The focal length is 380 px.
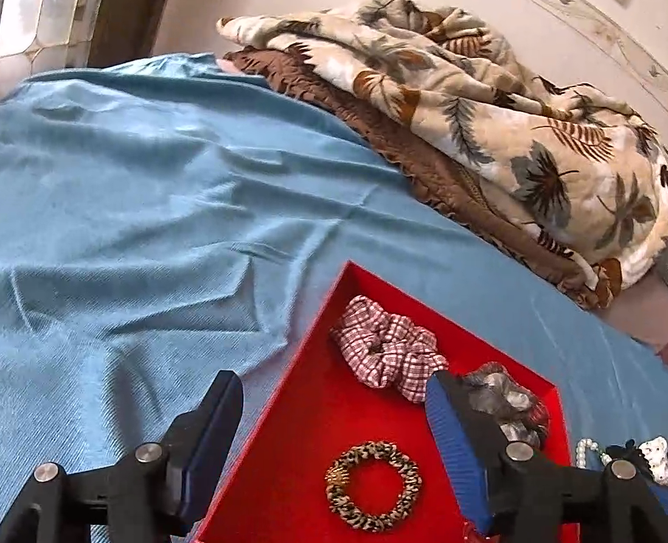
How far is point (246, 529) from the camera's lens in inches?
5.54

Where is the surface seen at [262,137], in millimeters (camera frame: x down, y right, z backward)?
(-184, -98, -486)

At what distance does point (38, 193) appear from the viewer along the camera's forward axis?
0.24m

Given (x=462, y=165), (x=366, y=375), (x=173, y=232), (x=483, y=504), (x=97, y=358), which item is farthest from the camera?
(x=462, y=165)

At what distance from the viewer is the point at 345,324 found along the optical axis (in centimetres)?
26.0

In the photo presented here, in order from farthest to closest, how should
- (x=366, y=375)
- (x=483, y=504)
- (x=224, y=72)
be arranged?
(x=224, y=72)
(x=366, y=375)
(x=483, y=504)

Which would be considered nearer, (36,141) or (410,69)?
(36,141)

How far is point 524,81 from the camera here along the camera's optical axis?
2.253 feet

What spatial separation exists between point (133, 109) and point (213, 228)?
0.846ft

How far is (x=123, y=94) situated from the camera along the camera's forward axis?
423 mm

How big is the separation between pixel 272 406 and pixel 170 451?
0.350ft

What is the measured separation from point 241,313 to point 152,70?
1.619ft

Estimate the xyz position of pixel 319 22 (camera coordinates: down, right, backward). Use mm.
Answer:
(-494, -30, -624)

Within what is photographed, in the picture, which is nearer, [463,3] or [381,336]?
[381,336]

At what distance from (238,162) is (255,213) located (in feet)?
0.26

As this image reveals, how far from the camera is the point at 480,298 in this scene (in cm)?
42.9

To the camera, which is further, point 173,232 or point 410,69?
point 410,69

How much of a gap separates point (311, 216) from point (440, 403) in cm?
30.5

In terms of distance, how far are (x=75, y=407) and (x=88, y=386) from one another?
0.01 metres

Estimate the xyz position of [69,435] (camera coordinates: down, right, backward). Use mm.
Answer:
(79, -130, -136)

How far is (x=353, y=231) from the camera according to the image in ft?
1.32

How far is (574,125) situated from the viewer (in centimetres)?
54.5

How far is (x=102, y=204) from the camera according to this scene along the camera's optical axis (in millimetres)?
268
